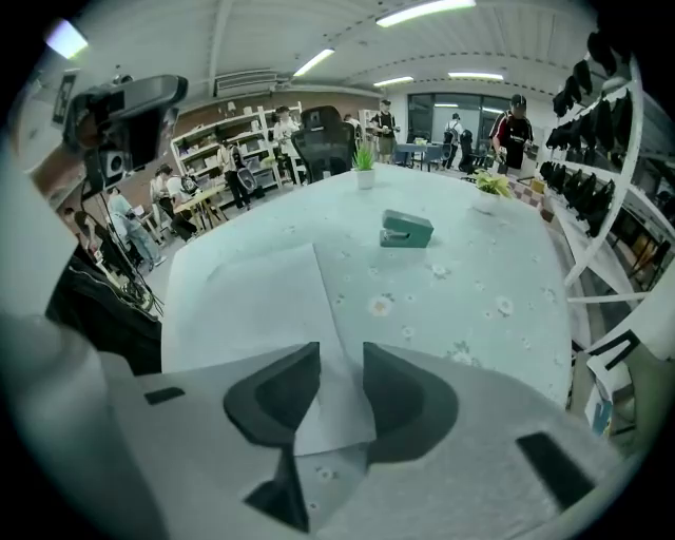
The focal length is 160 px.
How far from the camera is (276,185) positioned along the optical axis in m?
3.75

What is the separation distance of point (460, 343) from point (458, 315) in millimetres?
26

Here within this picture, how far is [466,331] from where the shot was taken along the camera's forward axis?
0.351 ft

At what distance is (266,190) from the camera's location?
3655 mm

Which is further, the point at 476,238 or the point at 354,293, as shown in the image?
the point at 476,238

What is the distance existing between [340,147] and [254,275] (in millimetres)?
1348

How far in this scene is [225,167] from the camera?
246.7cm

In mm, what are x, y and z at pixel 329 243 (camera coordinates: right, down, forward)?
(-14, -31, 220)

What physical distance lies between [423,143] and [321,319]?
3631 mm

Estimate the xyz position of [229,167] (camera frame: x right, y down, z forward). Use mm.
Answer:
(-2193, -1963, 2495)

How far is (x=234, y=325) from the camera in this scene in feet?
0.45

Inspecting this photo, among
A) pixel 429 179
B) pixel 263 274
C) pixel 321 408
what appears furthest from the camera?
pixel 429 179

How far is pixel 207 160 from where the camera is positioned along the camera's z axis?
2.53 meters

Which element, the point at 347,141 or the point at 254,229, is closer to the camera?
the point at 254,229

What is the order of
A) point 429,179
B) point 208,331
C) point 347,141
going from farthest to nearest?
point 347,141 > point 429,179 > point 208,331

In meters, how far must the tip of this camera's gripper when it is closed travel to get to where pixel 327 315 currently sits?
0.03

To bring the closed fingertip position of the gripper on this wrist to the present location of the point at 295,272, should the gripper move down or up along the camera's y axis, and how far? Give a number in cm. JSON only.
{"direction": "up", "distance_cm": 4.5}

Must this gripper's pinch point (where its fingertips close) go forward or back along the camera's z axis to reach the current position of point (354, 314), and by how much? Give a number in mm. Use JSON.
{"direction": "forward", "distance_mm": 29}

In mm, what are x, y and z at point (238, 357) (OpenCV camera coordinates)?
(-88, 80, 114)

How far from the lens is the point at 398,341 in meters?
0.11

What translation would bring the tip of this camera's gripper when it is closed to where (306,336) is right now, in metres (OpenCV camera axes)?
(-0.020, 0.007, 0.018)

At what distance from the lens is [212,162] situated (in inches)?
102.82

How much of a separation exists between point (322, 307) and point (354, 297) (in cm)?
3.2

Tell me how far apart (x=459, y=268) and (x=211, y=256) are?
1.238 ft

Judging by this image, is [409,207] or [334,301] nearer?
[334,301]

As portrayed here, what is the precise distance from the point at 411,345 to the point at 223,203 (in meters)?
4.39

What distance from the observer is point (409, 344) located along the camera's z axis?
0.360 ft
